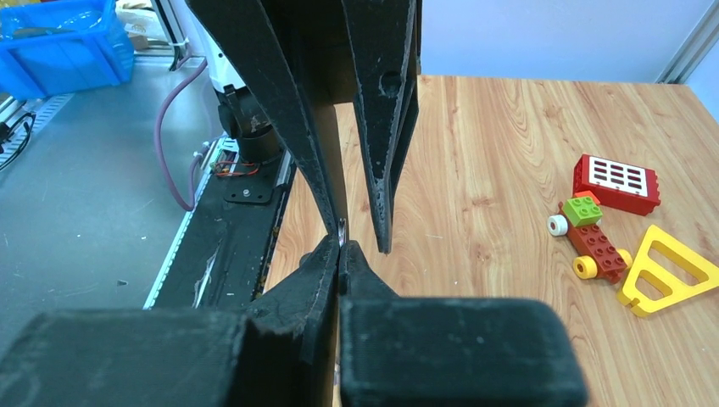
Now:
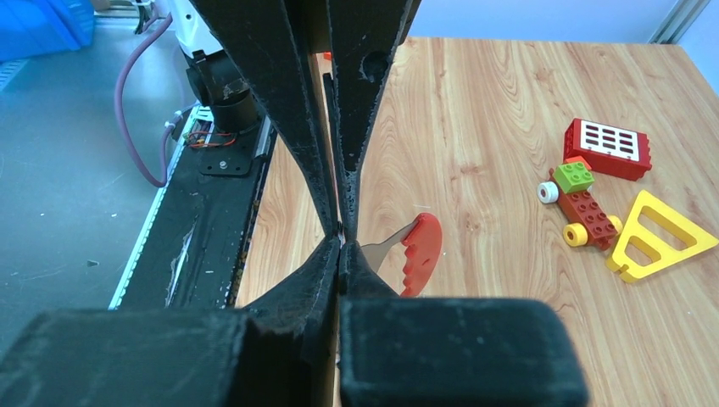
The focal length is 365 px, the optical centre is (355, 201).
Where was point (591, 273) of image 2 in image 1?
[602, 306]
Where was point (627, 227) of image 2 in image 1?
[637, 261]
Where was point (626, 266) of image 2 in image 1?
[637, 300]
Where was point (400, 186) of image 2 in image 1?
[413, 217]
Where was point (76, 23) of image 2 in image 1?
[118, 61]
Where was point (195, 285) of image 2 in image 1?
[216, 306]
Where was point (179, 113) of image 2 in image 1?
[206, 143]
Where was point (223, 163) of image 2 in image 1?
[246, 191]
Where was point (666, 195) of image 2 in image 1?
[676, 230]
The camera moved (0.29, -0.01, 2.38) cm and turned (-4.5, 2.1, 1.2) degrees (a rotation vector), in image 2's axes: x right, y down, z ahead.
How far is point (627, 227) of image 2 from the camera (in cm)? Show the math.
Same point in image 1: (637, 261)
Lens distortion: small
With the camera's turn undone = (637, 261) rotated by (4.5, -2.1, -1.2) degrees = (615, 225)
Disparity in x = 615 − 627 = -12 px
Pixels from centre = 615 − 355 = 260 px
Depth = (focal length × move right − pixels from centre × move ahead) ÷ disparity = (365 × 0.29 − 260 × 2.38) ÷ (-12) = (105.85 − 618.8) ÷ (-12) = -512.95 ÷ (-12) = 42.7 cm
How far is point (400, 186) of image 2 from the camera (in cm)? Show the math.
Same point in image 1: (413, 217)
Lens distortion: small
With the camera's turn undone = (413, 217) rotated by (4.5, -2.1, -1.2) degrees = (399, 187)
Disparity in x = 399 − 400 = -1 px, too small to triangulate
Depth by eye ≈ 49.5 cm
